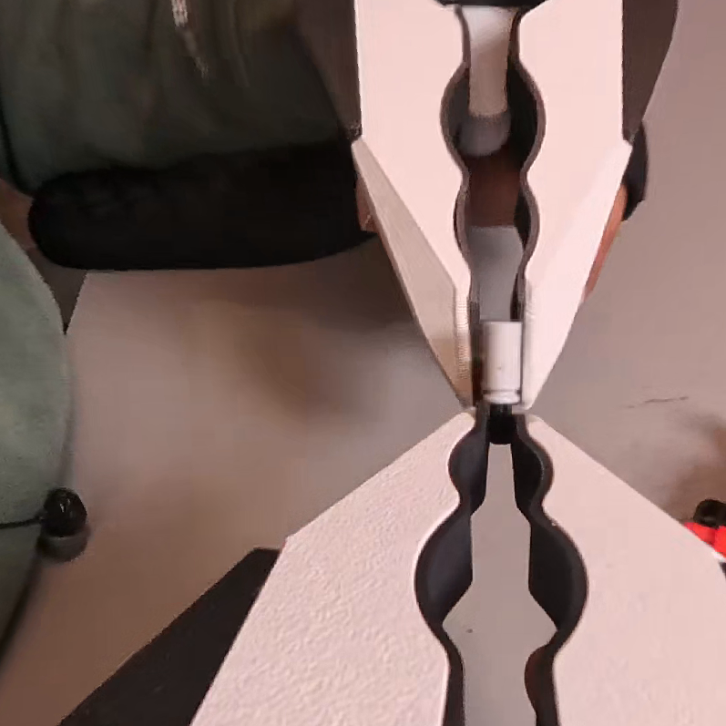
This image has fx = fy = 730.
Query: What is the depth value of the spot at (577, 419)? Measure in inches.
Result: 9.1
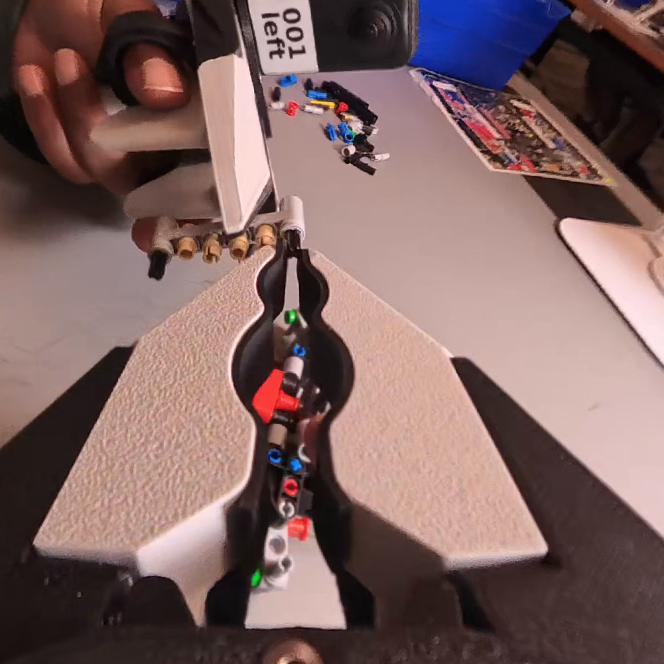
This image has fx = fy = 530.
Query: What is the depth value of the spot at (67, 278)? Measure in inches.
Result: 8.6
